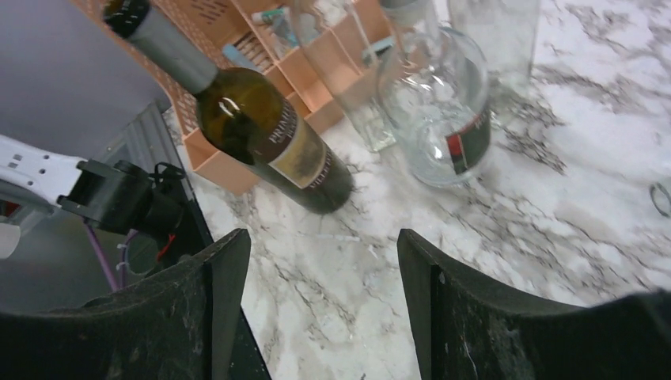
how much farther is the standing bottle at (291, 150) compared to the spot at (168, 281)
Approximately 217mm.
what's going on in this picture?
a gripper's dark fingers are held over a marble-patterned surface with a dark bottle, some clear glass containers and an orange-tan organizer on it.
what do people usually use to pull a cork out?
a corkscrew
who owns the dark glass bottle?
can't tell from a photo
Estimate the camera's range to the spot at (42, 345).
Estimated at 48mm.
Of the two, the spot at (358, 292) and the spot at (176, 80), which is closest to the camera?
the spot at (176, 80)
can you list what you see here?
a dark bottle with a label, clear glass containers, an orange-tan organizer with small items in it, a marble-look surface, some black and white equipment and two dark gripper fingers.
